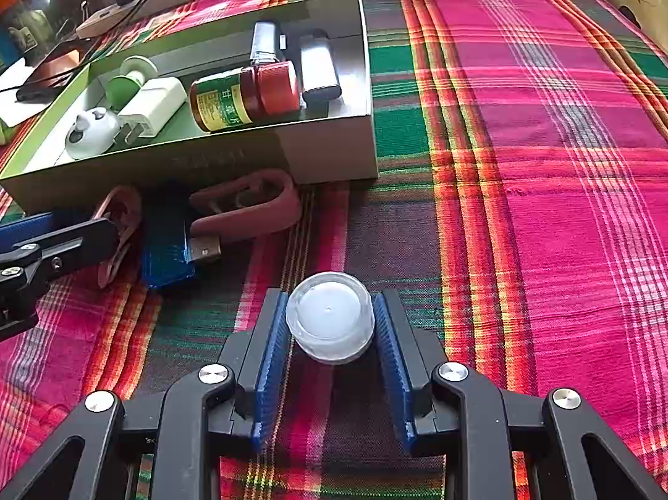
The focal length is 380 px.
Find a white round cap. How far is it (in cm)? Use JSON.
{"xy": [329, 326], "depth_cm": 10.7}
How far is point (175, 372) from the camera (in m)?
0.125
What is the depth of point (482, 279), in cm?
12.7
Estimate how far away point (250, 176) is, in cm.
15.7
